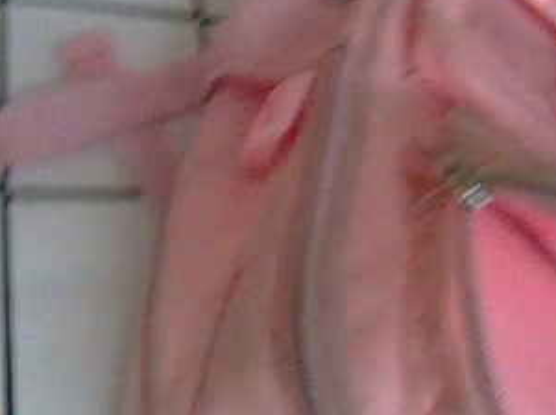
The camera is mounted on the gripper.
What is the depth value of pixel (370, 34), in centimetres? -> 31.2
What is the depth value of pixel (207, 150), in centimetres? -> 30.4
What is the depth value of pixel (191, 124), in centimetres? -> 35.5
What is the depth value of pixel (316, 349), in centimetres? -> 20.4
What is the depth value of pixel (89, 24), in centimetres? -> 35.0
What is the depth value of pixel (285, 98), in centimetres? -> 29.0
